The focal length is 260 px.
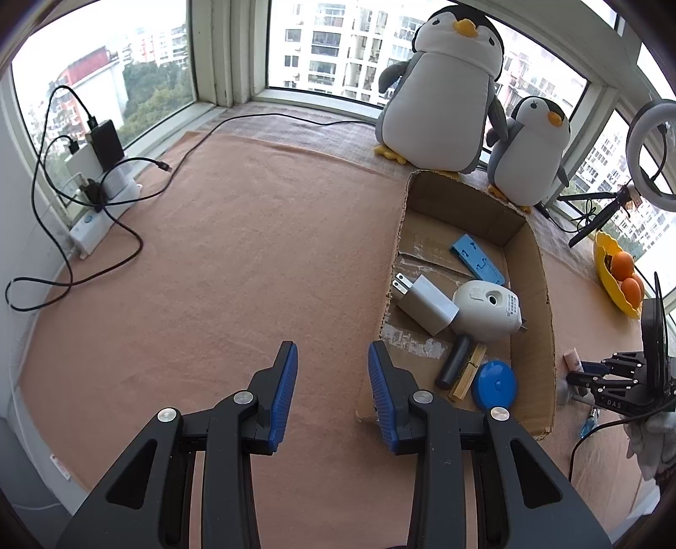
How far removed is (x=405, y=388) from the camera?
83 millimetres

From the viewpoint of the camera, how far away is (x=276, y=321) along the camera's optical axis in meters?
0.22

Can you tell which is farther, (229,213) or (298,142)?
(298,142)

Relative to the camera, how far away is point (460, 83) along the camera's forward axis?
26.1 centimetres

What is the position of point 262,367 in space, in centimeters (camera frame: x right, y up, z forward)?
(-6.1, -7.5, 19.5)

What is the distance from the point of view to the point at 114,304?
0.20 meters

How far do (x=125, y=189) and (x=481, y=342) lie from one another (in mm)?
458

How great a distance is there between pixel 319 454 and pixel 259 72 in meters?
0.64

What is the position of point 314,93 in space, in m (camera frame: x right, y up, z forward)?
(-0.049, 0.389, 0.457)

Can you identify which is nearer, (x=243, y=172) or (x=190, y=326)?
(x=190, y=326)

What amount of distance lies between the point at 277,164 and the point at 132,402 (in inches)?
13.20

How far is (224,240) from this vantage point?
25.5cm

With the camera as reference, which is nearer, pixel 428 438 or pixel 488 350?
pixel 428 438

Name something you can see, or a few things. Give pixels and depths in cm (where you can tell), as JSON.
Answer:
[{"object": "windows", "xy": [338, 46]}, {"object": "pink mat", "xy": [237, 262], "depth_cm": 24.3}]

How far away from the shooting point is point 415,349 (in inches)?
8.47

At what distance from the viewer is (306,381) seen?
0.638ft

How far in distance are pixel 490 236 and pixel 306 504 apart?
35.9 centimetres

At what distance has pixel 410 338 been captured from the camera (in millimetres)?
220
